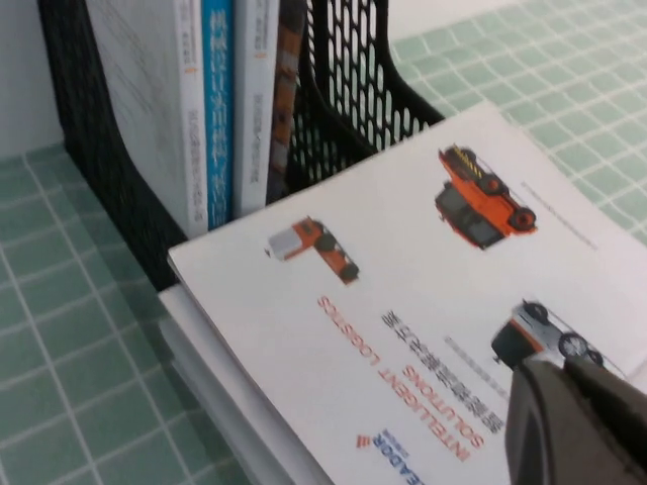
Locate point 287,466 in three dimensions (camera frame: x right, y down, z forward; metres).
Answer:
(-0.019, 0.109, 0.309)

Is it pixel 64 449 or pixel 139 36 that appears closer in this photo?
pixel 139 36

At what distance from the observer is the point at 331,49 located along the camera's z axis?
1.874ft

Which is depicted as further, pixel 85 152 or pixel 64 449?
pixel 85 152

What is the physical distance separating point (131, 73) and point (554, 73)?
57.4cm

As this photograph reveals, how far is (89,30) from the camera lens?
1.256 feet

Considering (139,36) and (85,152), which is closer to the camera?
(139,36)

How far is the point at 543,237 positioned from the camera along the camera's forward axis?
419 millimetres

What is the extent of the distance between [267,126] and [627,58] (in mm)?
647

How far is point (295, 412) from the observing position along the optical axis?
1.044ft

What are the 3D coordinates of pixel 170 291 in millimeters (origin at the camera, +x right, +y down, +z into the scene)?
(-93, 25, 370)

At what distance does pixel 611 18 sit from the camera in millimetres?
873

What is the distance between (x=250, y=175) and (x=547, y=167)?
0.23m

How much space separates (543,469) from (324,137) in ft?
1.46

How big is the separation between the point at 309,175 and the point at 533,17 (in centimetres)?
48.4

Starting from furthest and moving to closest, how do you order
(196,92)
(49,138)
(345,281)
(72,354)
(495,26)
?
(495,26) → (49,138) → (72,354) → (345,281) → (196,92)

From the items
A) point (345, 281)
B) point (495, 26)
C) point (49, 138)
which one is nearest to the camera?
point (345, 281)

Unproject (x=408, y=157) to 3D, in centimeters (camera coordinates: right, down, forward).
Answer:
(6.2, -6.8, 45.4)

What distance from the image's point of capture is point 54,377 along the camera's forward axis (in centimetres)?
43.5

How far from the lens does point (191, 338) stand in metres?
0.35

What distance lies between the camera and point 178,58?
29.1 centimetres

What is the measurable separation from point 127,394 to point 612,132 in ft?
1.88

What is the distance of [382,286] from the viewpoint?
14.76 inches
